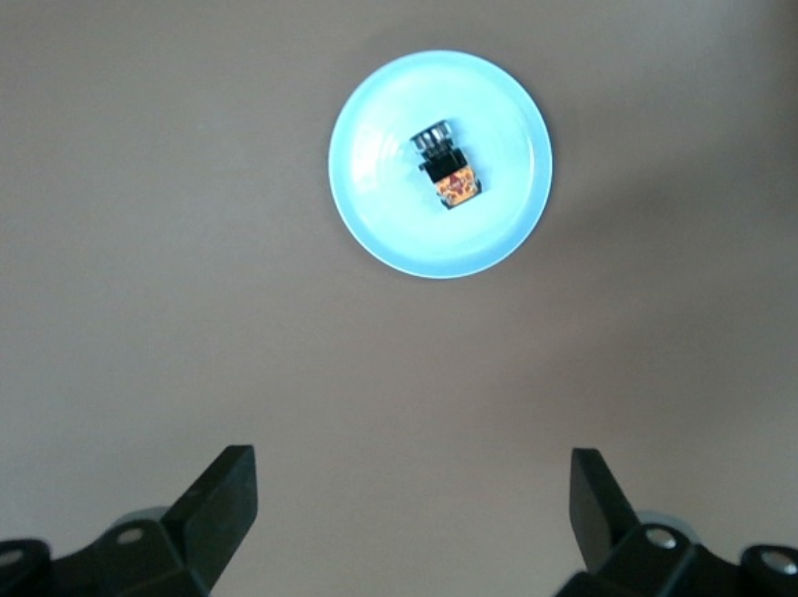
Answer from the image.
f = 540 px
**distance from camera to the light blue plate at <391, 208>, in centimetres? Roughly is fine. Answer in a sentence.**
From the viewpoint of this photo, the light blue plate at <391, 208> is 46 centimetres away.

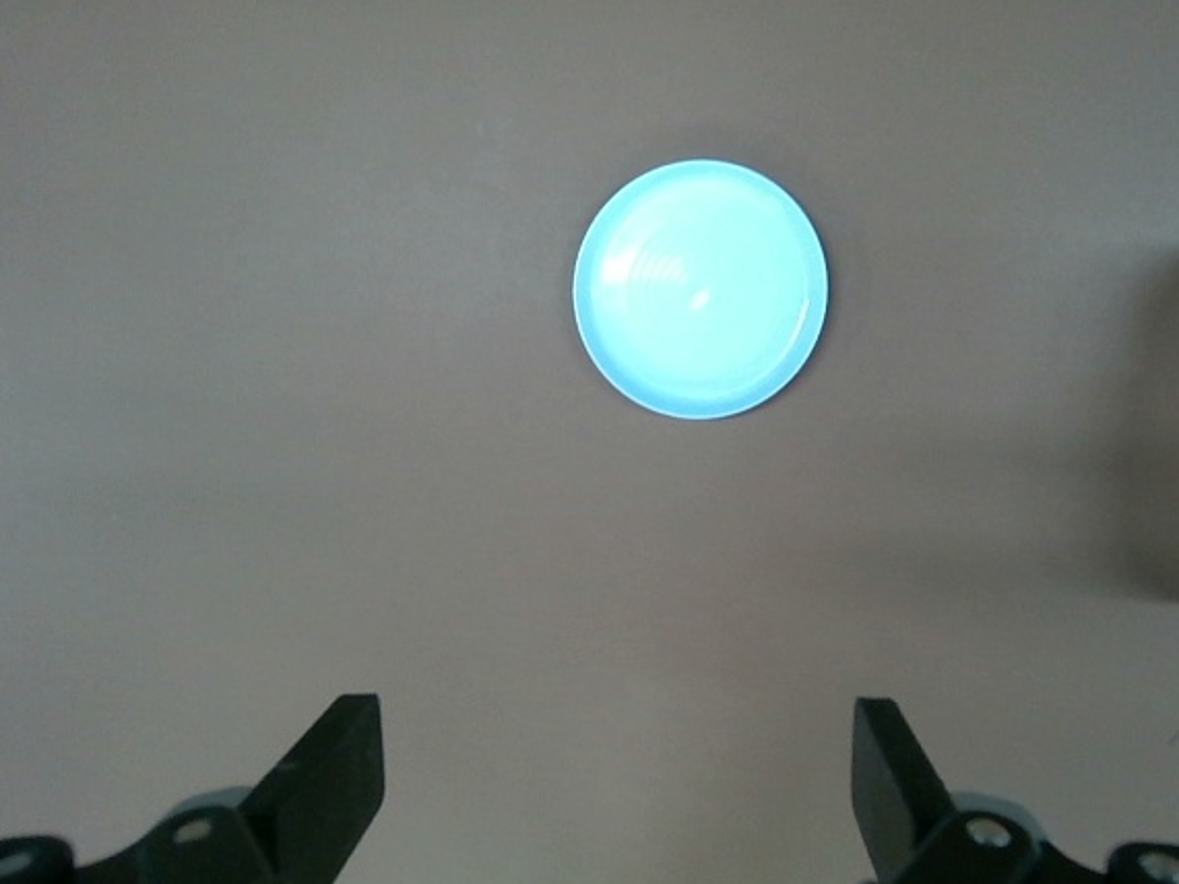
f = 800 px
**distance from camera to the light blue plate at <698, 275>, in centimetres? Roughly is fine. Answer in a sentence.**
From the viewpoint of this photo, the light blue plate at <698, 275> is 59 centimetres away.

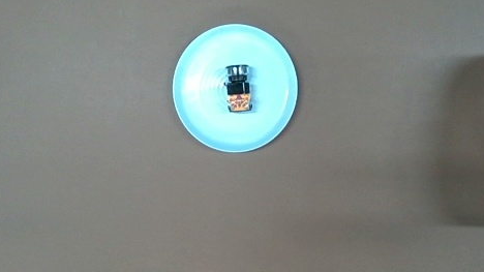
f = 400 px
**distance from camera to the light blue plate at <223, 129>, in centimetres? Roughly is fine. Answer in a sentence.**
From the viewpoint of this photo, the light blue plate at <223, 129> is 61 centimetres away.

